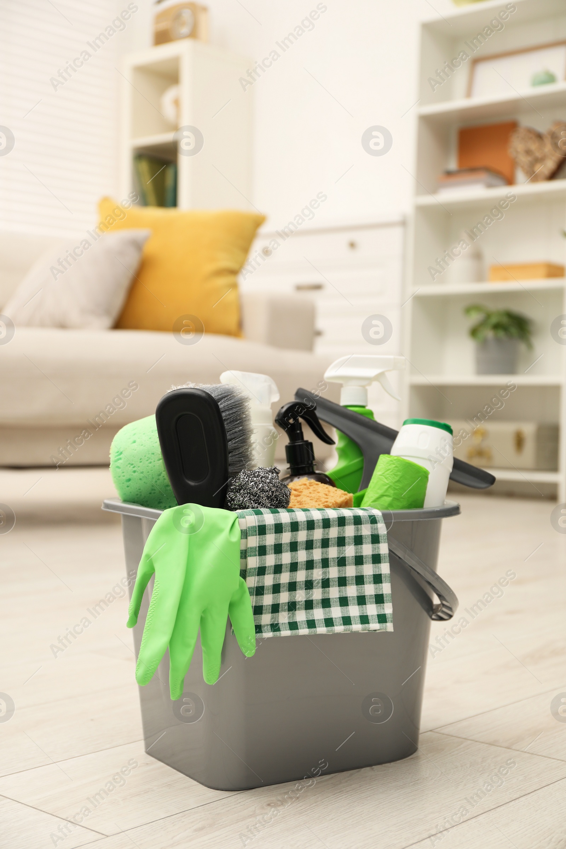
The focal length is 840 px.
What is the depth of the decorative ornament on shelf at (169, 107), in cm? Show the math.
Edges: (175, 84), (175, 125)
Actual size ≈ 17.8 cm
Size in the image = 125 - 84 = 41 px
Depth = focal length · actual size / size in the image = 840 · 17.8 / 41 = 364.7 cm
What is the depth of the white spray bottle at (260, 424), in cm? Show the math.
Edges: (235, 370), (273, 466)
Actual size ≈ 8.3 cm
Size in the image = √((273 - 235)² + (466 - 370)²) = 103 px
Depth = focal length · actual size / size in the image = 840 · 8.3 / 103 = 67.7 cm
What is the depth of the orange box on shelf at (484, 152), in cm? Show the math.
Edges: (509, 121), (509, 184)
Actual size ≈ 22.3 cm
Size in the image = 184 - 121 = 63 px
Depth = focal length · actual size / size in the image = 840 · 22.3 / 63 = 297.3 cm
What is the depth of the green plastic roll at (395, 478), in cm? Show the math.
Edges: (370, 479), (426, 489)
Actual size ≈ 4.2 cm
Size in the image = √((426 - 370)² + (489 - 479)²) = 57 px
Depth = focal length · actual size / size in the image = 840 · 4.2 / 57 = 61.9 cm
